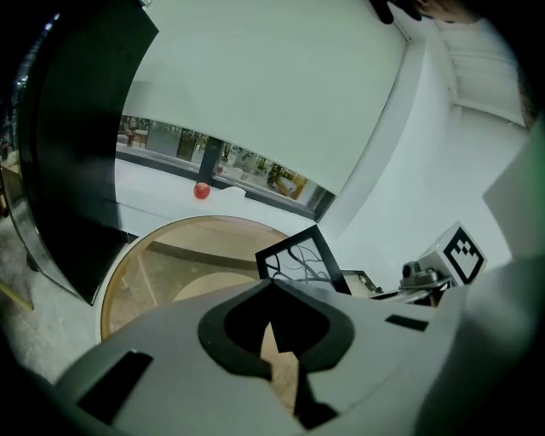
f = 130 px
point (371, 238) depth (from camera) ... 963 millimeters
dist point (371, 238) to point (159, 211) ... 1478 millimeters
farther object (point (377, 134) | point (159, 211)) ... Point (377, 134)
